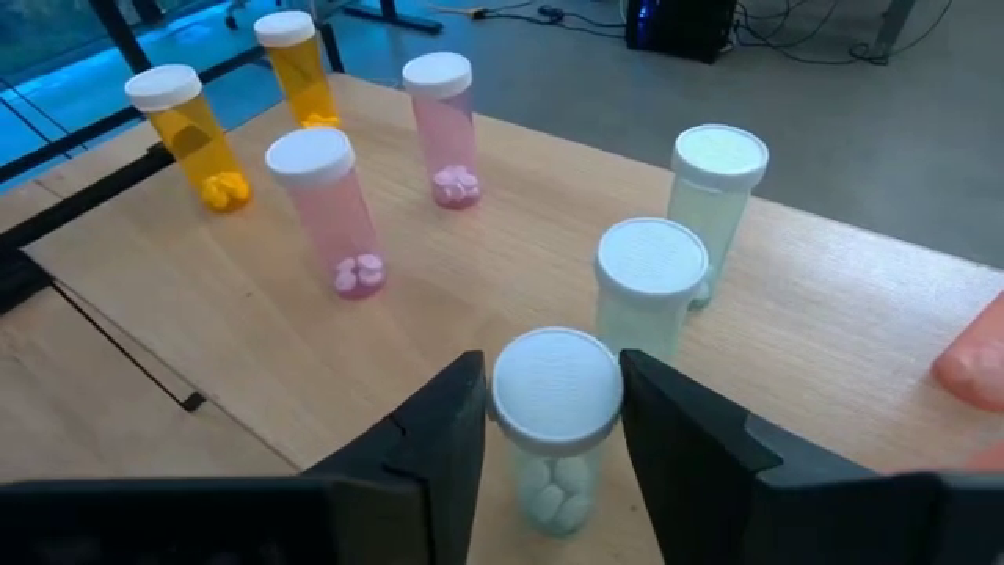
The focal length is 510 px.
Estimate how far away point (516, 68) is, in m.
2.43
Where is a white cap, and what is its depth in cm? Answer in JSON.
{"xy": [556, 374], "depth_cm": 10.3}
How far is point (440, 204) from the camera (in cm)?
23.2
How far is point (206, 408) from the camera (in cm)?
33.6
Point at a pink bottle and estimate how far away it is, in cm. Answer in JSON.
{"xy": [308, 157], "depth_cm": 15.7}
